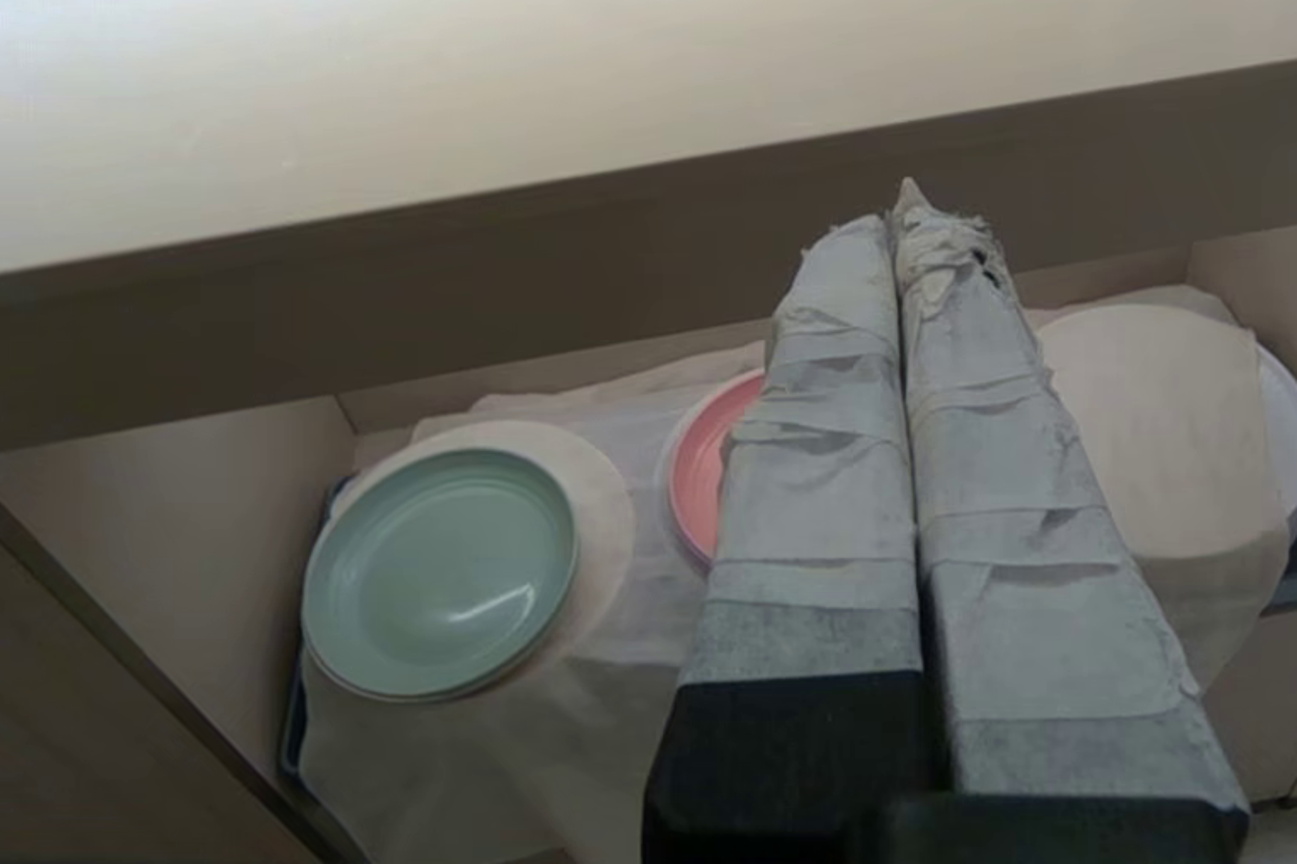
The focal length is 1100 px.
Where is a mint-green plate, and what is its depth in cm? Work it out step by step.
Pixel: (447, 551)
Edges: (308, 574), (572, 574)
Apparent size = 572 - 308 = 264 px
Real size ≈ 18.4 cm
Depth = focal length * real size / apparent size = 1100 * 18.4 / 264 = 76.7 cm
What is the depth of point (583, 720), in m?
0.714
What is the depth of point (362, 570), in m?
0.758
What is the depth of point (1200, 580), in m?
0.741
